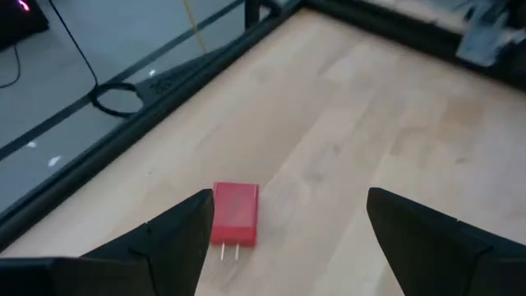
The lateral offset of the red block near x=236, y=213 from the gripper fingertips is 3.7 cm to the left.
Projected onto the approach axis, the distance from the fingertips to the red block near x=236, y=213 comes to 11.7 cm.
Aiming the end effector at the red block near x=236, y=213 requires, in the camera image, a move down.
